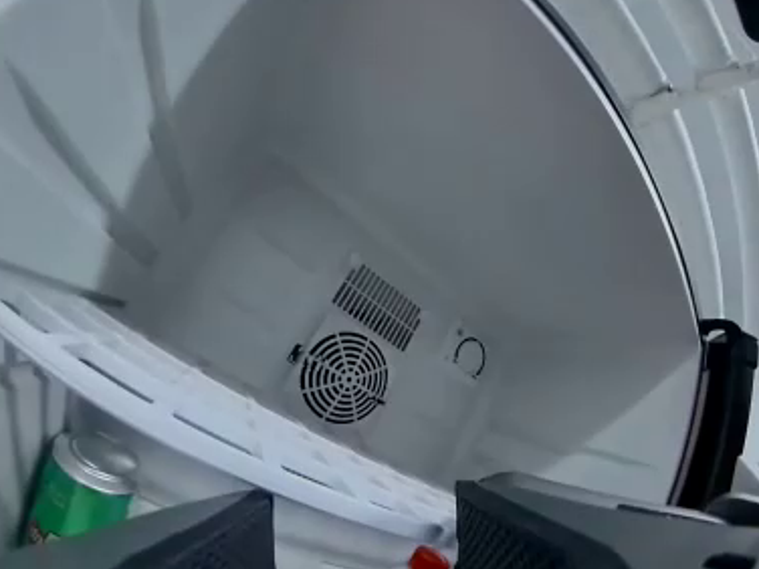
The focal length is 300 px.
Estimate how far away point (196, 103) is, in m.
0.104
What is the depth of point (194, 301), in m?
0.211
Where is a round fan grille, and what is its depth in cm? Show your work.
Position in the image: (344, 376)
Opposite edges: (344, 331), (344, 424)
Span in the image = 424 - 331 = 93 px
Physical span: about 7.9 cm
Depth = focal length * physical span / span in the image = 300 * 7.9 / 93 = 25.5 cm
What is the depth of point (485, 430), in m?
0.309
